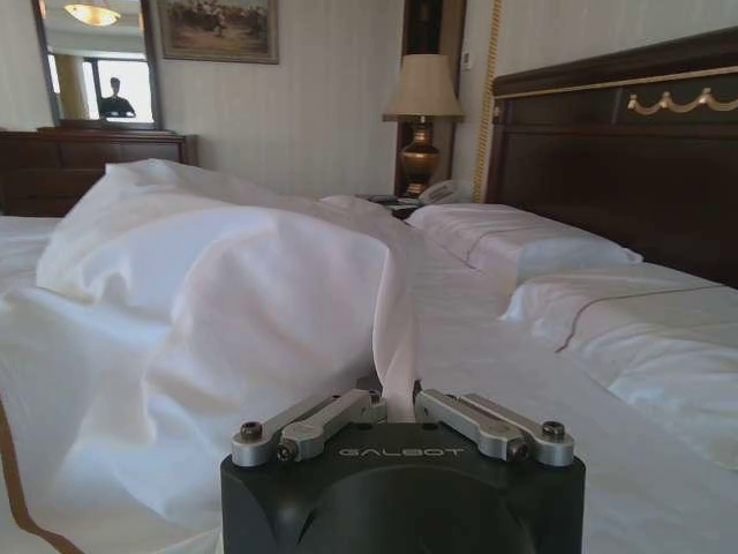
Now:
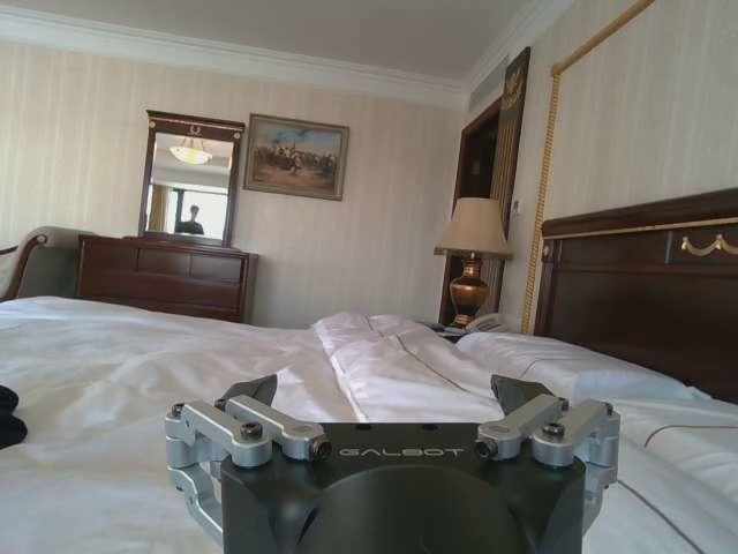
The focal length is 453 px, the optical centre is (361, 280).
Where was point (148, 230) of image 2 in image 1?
[64, 117]
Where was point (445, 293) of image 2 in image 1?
[397, 162]
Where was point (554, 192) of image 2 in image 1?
[505, 43]
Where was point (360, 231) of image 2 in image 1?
[303, 98]
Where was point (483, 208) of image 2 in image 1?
[432, 66]
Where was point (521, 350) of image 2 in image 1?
[472, 222]
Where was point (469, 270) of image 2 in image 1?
[420, 136]
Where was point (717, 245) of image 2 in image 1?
[663, 103]
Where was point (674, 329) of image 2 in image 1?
[615, 192]
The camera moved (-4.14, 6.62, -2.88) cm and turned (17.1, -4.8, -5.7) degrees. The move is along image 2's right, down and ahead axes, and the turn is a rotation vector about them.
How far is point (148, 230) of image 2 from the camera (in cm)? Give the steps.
Same point in image 1: (64, 117)
Lens distortion: small
Corrected for the turn = (64, 117) rotated by (-17.1, 4.8, 5.7) degrees = (141, 239)
Parallax in y = 239 - 230 = 9 px, too small to triangulate
Depth by eye ≈ 351.5 cm
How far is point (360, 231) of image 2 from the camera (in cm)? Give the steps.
Same point in image 1: (303, 98)
Lens distortion: small
Corrected for the turn = (303, 98) rotated by (-17.1, 4.8, 5.7) degrees = (355, 240)
Parallax in y = 240 - 231 = 9 px, too small to triangulate
Depth by eye ≈ 372.5 cm
